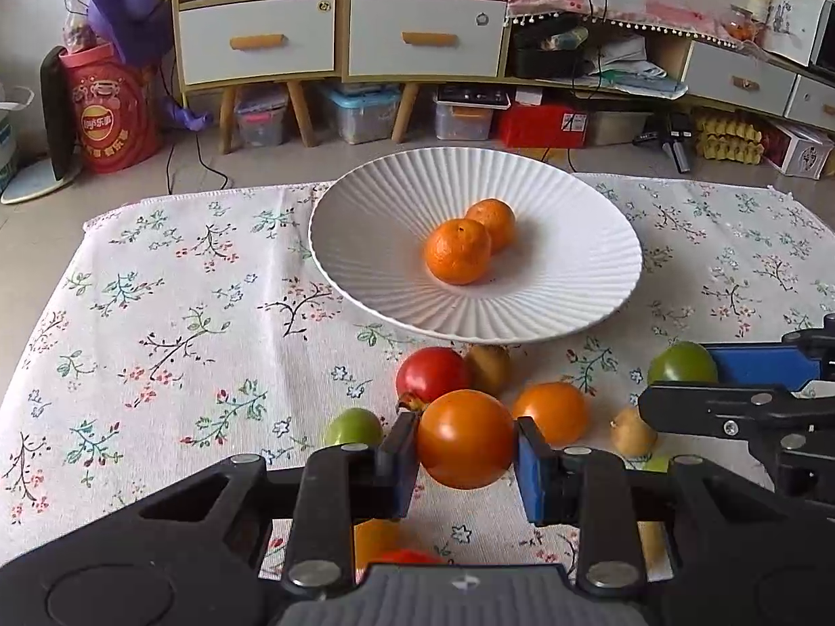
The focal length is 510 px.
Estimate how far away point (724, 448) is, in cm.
25.4
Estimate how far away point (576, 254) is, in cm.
33.2
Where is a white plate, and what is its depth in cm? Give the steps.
Location: (548, 308)
Endpoints: (308, 231), (642, 261)
Apparent size = √((642 − 308)² + (261 − 231)²) = 335 px
True size ≈ 20.6 cm
Distance = focal length × true size ÷ apparent size = 510 × 20.6 ÷ 335 = 31.4 cm
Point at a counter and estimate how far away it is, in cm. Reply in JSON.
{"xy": [141, 336], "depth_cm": 26.9}
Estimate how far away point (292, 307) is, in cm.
29.4
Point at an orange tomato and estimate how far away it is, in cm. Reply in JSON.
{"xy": [465, 438], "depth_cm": 13.2}
